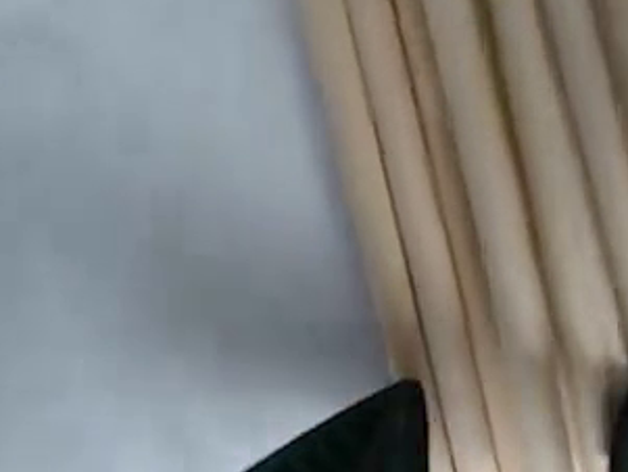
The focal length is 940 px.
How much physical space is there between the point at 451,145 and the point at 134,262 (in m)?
0.04

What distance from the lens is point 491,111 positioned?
0.404 feet

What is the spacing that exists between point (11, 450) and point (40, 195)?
0.03m

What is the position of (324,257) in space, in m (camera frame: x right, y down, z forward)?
(0.001, 0.003, 0.128)

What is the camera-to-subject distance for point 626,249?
126 millimetres

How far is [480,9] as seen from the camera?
4.81 inches

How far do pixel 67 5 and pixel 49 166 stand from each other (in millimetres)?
20

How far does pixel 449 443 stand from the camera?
0.434ft

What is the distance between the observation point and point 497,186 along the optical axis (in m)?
0.12

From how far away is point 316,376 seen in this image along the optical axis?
131 millimetres

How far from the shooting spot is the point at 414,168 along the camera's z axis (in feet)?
0.41

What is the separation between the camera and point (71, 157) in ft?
0.41

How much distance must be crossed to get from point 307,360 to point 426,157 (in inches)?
1.27

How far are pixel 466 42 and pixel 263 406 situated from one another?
0.06 meters

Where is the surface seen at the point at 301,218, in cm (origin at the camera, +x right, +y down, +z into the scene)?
(-0.2, -0.2, 12.8)

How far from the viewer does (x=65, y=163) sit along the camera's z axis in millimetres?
127

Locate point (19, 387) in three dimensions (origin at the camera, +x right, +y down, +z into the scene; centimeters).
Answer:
(-3.8, 2.0, 13.1)

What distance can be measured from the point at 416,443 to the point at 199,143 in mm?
48
